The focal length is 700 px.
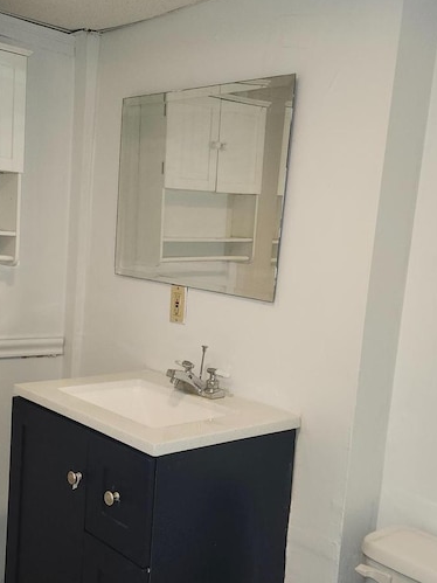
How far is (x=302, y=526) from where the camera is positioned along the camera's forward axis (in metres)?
1.88

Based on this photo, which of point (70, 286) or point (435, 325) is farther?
point (70, 286)

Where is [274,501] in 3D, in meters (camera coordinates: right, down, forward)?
(0.15, 0.56, 1.86)

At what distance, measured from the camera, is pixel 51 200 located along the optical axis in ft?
8.53

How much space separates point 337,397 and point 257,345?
30 cm

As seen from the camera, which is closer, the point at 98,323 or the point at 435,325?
the point at 435,325

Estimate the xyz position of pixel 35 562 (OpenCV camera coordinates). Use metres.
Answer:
(-0.53, 0.79, 1.97)

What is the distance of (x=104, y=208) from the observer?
255cm

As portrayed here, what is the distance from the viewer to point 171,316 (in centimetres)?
227

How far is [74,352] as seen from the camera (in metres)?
2.64

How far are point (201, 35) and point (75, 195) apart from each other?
785 mm

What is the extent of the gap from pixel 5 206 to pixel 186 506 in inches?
50.7

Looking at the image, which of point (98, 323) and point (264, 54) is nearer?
point (264, 54)

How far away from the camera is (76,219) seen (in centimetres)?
262

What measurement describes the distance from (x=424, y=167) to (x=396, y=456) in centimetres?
75

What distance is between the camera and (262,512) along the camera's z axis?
1.83 m

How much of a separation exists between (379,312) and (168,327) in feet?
2.47

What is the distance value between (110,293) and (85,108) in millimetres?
692

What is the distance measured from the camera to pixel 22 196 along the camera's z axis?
2509mm

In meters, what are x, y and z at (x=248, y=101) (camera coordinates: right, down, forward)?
(0.08, -0.54, 2.03)

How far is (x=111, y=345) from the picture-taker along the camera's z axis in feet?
8.19
